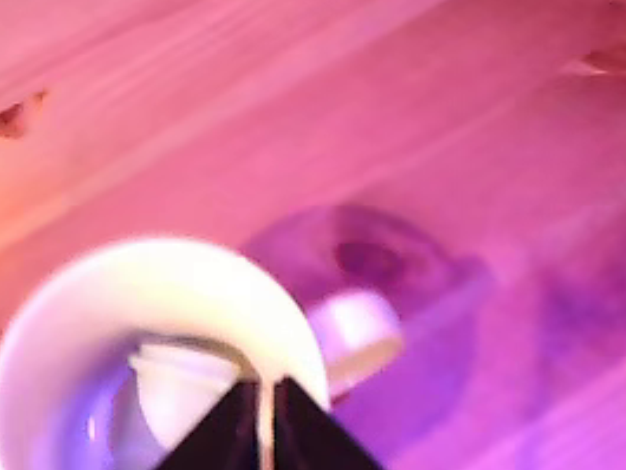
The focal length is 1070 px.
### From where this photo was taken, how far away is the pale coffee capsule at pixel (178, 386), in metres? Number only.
0.304

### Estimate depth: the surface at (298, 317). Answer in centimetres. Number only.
26.3

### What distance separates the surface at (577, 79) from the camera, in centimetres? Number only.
38.3

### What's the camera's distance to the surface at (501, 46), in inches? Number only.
15.2

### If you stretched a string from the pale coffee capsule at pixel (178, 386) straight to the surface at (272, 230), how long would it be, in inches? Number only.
2.8

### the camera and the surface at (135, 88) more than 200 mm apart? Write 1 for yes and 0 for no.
1

